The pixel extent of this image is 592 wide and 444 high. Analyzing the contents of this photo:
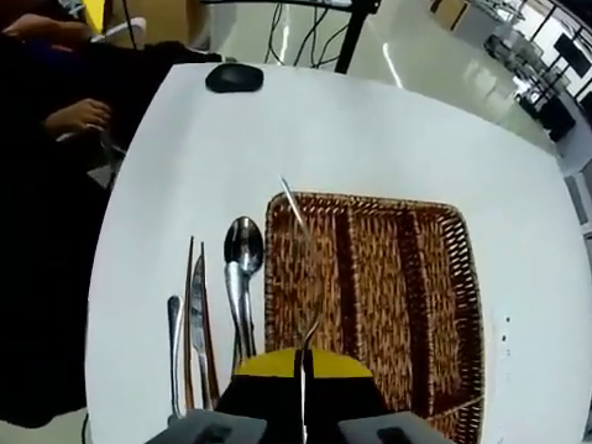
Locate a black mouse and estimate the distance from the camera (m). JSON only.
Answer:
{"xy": [235, 78], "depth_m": 0.383}

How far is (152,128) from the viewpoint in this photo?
349 millimetres

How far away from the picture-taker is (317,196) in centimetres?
27.4

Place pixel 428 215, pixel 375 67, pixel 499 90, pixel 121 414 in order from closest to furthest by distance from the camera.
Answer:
pixel 121 414 → pixel 428 215 → pixel 375 67 → pixel 499 90

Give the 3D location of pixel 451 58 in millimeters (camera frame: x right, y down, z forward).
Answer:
(1971, -2114, 2411)

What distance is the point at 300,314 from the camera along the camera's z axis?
26.6 cm

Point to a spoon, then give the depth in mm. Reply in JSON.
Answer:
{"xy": [241, 255], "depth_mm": 273}

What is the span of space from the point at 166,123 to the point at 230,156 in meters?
0.134

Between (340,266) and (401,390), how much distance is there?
0.550 feet

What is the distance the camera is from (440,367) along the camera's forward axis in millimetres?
255

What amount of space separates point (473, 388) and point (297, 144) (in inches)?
16.28

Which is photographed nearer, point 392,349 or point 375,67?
point 392,349

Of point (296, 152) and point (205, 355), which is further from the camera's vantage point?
point (296, 152)

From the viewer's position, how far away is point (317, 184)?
34.2 cm

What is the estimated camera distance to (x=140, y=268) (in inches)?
10.39

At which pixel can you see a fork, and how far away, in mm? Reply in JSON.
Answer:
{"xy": [310, 332], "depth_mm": 253}

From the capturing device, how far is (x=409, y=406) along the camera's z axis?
0.226 m

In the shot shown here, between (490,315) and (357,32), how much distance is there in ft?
2.223

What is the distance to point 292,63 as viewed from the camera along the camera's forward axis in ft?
5.597

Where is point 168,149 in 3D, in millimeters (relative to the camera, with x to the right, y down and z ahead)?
(-183, -107, 336)
